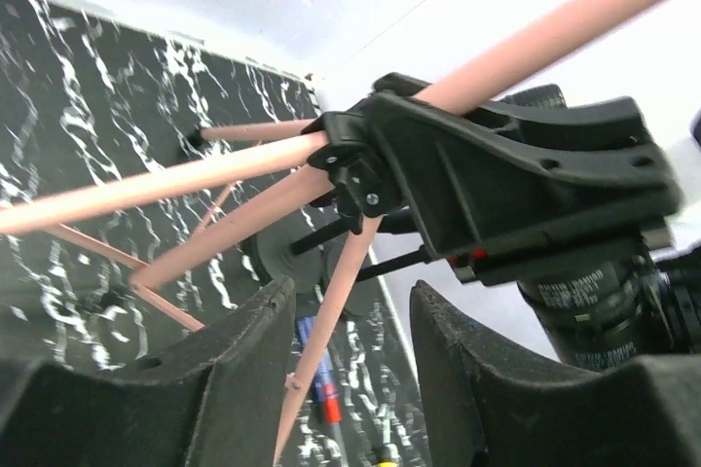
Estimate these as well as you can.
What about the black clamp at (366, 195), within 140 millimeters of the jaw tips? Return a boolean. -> true
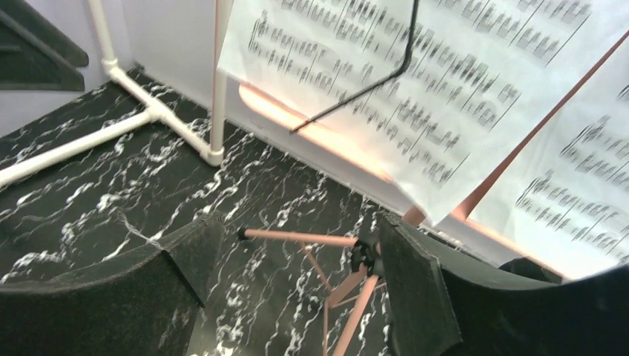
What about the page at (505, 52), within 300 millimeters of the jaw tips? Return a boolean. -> true
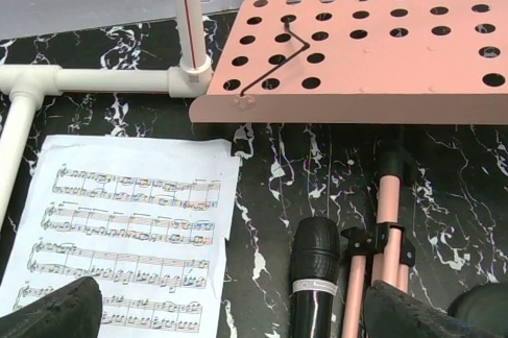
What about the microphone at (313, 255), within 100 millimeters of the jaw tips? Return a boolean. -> false
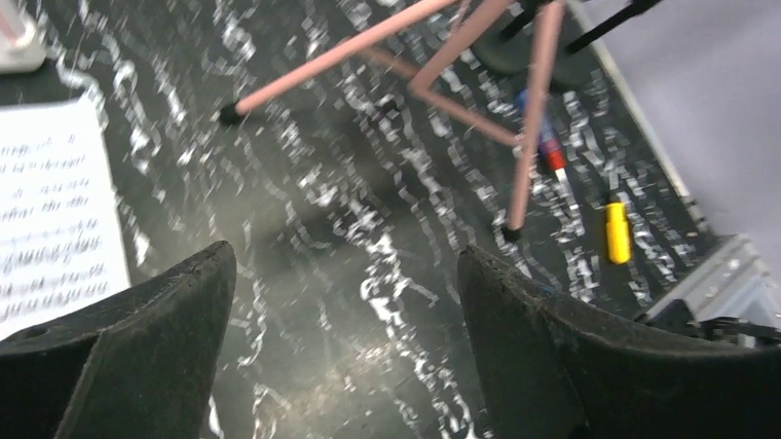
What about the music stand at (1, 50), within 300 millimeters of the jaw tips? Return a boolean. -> false
